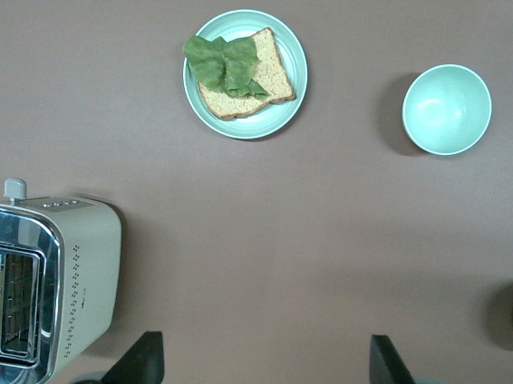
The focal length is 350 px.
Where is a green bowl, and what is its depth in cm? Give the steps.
Pixel: (448, 101)
Edges: (447, 64), (447, 154)
Size in pixels = 154 - 64 = 90 px
True size: about 13.6 cm
Depth = focal length * true size / size in pixels = 350 * 13.6 / 90 = 52.9 cm
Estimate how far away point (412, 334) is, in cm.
63.9
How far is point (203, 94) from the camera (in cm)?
57.1
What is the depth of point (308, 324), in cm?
64.0
